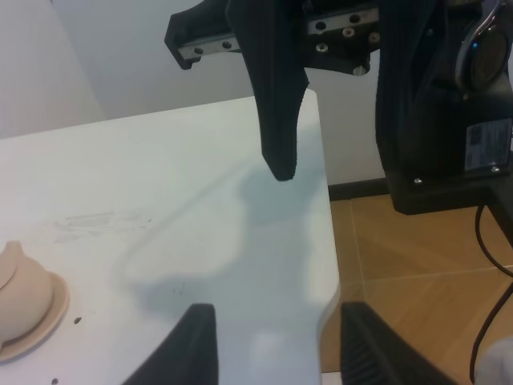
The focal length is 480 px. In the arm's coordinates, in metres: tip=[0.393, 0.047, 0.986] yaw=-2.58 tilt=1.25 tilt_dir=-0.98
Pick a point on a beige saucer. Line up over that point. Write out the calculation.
Beige saucer: at (13, 348)
Going straight down, the gripper lands: below the picture
Offset right in the picture ≈ -0.231 m
Offset up in the picture ≈ 0.150 m
Picture right, in the arm's axes = (cos(yaw), sin(yaw)) = (cos(-2.58), sin(-2.58)) = (-0.846, -0.533)
Picture up, in the arm's axes = (-sin(yaw), cos(yaw)) = (0.533, -0.846)
Move = offset right × picture right + offset up × picture up = -0.231 × (-0.846, -0.533) + 0.150 × (0.533, -0.846) = (0.275, -0.004) m
Goal = tip + move = (0.393, 0.047) + (0.275, -0.004) = (0.668, 0.043) m
Distance to move = √(0.275² + (-0.004)²) = 0.275 m
Lined up already (within 0.02 m)? 0.275 ≥ 0.02, so no
